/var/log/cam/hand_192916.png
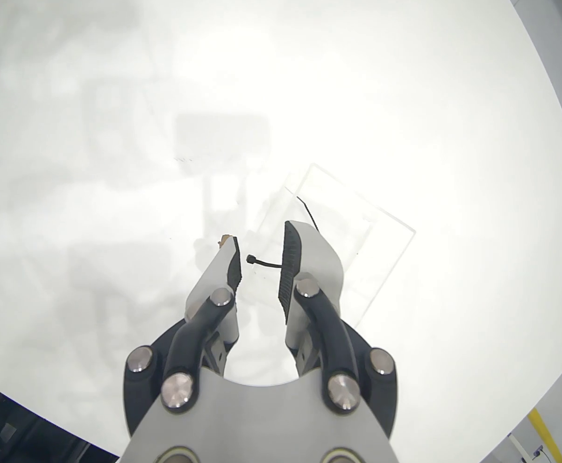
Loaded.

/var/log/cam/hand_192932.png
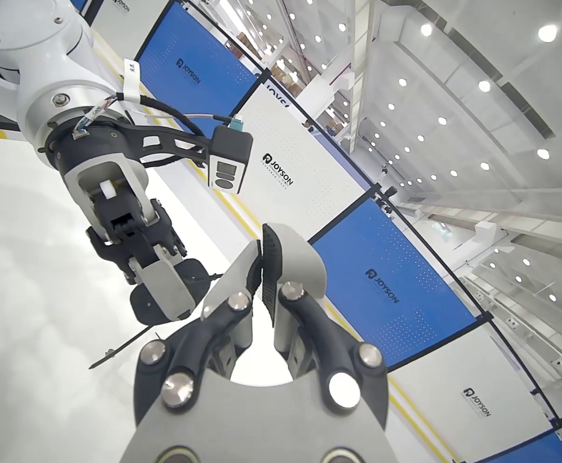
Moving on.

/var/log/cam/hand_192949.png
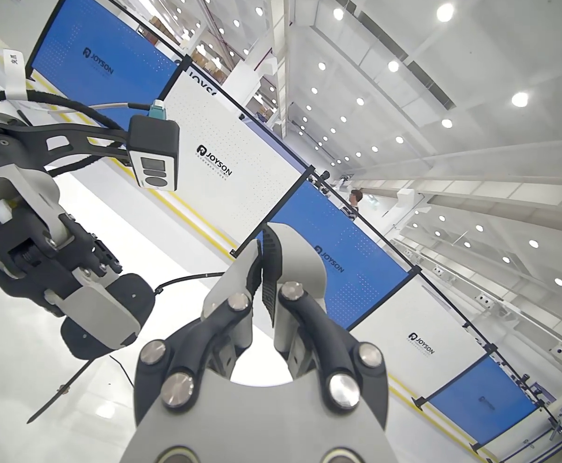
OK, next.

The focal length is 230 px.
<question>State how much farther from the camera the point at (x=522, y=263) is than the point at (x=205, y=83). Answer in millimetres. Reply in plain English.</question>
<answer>The point at (x=522, y=263) is farther from the camera than the point at (x=205, y=83) by 2354 mm.</answer>
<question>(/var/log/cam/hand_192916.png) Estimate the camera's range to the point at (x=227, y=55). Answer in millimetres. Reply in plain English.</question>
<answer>The camera is separated from the point at (x=227, y=55) by 155 mm.</answer>
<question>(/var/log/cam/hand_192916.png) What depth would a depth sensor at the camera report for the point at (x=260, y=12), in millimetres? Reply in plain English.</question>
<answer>Looking through the camera, the point at (x=260, y=12) is about 154 mm away.</answer>
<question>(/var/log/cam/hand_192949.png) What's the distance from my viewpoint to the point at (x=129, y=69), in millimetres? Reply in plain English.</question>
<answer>Measured from the camera, the point at (x=129, y=69) is 1274 mm away.</answer>
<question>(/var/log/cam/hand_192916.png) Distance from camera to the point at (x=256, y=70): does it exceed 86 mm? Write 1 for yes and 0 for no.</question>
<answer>1</answer>
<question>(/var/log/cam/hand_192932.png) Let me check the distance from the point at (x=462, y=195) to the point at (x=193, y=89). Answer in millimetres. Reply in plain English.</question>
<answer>The 3D distance between the point at (x=462, y=195) and the point at (x=193, y=89) comes to 5350 mm.</answer>
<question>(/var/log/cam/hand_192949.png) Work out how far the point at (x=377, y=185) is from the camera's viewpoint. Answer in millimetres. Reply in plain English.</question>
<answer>Along the camera's viewing axis, the point at (x=377, y=185) is 5298 mm out.</answer>
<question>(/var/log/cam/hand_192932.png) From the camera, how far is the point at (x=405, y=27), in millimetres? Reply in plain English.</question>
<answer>The z-distance from the camera to the point at (x=405, y=27) is 2784 mm.</answer>
